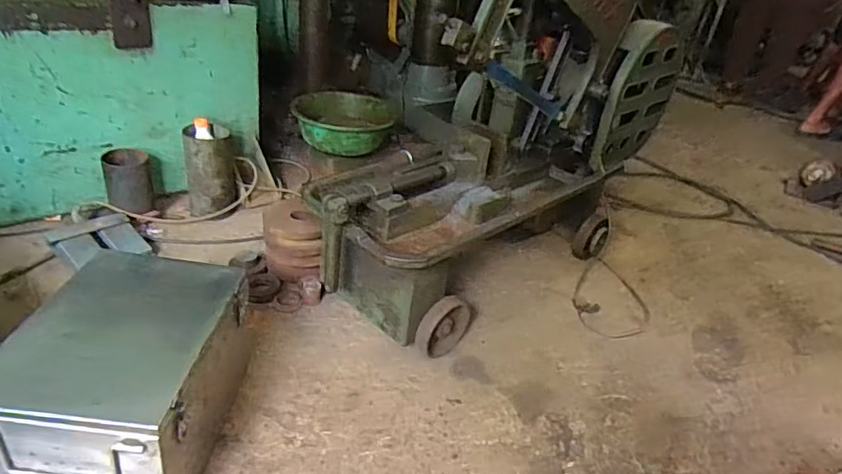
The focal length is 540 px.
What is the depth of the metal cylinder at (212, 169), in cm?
133.7
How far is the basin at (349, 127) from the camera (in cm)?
171.7
